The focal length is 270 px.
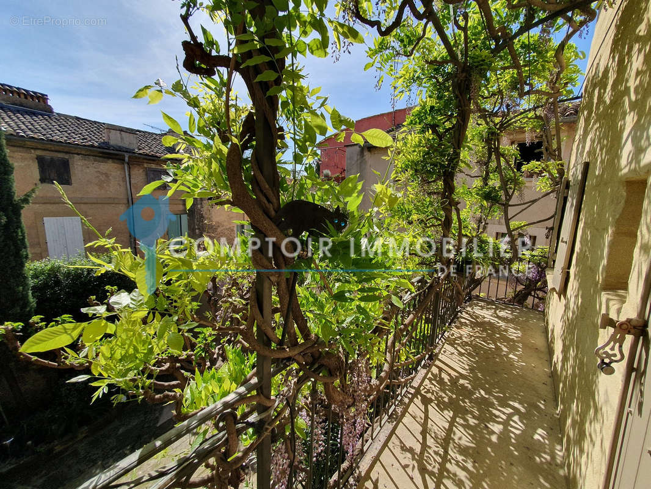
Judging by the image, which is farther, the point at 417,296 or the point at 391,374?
the point at 417,296

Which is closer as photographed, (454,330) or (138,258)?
(138,258)

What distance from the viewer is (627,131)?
1.65 m

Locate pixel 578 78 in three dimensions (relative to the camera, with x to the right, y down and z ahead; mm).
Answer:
(3103, -2032, 3281)

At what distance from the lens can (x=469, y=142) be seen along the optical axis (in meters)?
3.61

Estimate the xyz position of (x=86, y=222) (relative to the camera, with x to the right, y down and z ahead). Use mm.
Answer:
(-635, -58, 710)

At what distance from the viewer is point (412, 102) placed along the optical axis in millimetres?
3010

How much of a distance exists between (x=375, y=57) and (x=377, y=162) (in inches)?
308

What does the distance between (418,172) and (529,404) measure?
241 cm

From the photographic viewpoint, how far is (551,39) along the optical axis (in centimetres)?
271

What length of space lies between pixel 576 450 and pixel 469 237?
2652 millimetres

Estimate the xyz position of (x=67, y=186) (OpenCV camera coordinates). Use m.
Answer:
(-8.57, -1.94, 8.89)

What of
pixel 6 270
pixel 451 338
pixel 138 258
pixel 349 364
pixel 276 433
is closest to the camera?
pixel 138 258

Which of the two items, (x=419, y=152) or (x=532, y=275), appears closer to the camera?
(x=419, y=152)

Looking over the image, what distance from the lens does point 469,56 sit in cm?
247

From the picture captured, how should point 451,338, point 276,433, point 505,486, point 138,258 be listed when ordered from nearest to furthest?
1. point 138,258
2. point 276,433
3. point 505,486
4. point 451,338

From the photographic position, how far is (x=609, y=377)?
1470mm

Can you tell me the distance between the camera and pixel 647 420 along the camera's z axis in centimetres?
108

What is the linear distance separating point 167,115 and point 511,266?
5.89 meters

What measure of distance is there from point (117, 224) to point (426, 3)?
11826 mm

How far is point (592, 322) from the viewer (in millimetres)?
1856

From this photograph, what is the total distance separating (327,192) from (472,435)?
2.38 m

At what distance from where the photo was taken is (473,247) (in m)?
3.75
